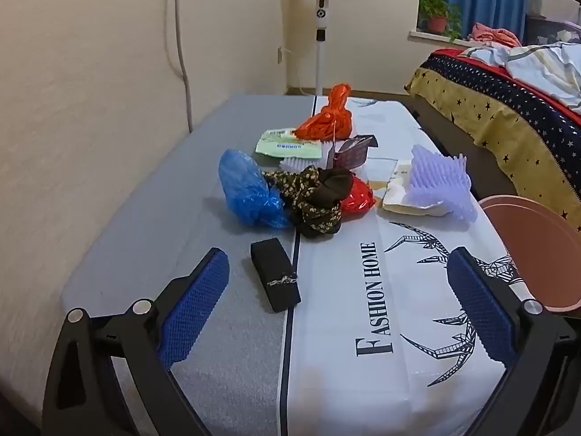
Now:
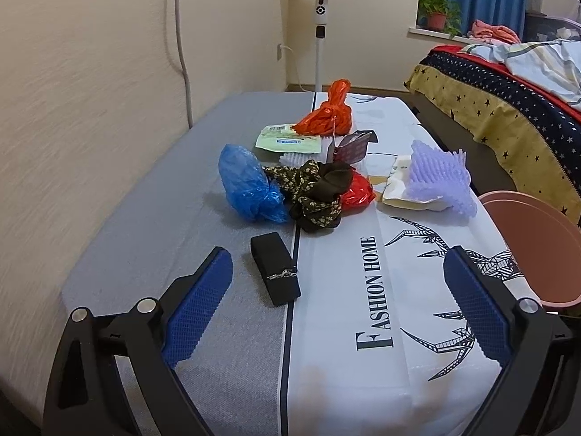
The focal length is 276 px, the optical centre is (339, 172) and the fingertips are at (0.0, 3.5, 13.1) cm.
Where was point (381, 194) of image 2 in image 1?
[381, 200]
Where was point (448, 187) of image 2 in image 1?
[449, 192]
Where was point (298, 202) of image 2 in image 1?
[298, 208]
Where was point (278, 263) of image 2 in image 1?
[277, 269]
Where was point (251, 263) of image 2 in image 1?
[250, 268]
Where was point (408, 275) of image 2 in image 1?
[408, 281]
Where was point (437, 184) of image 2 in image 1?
[437, 189]
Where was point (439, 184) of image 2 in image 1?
[439, 189]
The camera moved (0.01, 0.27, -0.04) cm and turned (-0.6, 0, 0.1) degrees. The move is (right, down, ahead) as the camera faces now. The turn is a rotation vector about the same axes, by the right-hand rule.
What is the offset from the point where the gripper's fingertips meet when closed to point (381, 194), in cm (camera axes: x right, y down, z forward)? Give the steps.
Match in image 1: (381, 200)
Lens distortion: small
Without the rotation = (381, 200) rotated by (0.6, 0, -0.1) degrees = (381, 197)
Disparity in y = 197 − 194 = 3 px, too small to triangulate
Depth by eye ≈ 34.8 cm
Right of the camera = (x − centre x) × depth ÷ focal length = (381 − 339) × 34.8 ÷ 276 = 5.3 cm
Down from the camera = (y − centre y) × depth ÷ focal length = (194 − 172) × 34.8 ÷ 276 = 2.8 cm
Offset = (right, down, depth) − fingertips = (5.3, 2.8, 34.8) − (0.0, 3.5, 13.1) = (5.3, -0.7, 21.7) cm
Between the fingers? no
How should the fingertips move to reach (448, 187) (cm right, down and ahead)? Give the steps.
Match in image 1: (449, 192)
Lens distortion: small
Without the rotation = (449, 192) rotated by (0.6, 0, -0.1) degrees = (449, 189)
Disparity in y = 189 − 187 = 2 px, too small to triangulate
Depth by eye ≈ 32.1 cm
Right of the camera ≈ 13.4 cm
Down from the camera ≈ 1.8 cm
Offset = (right, down, depth) − fingertips = (13.4, 1.8, 32.1) − (0.0, 3.5, 13.1) = (13.4, -1.7, 19.0) cm
Between the fingers? no
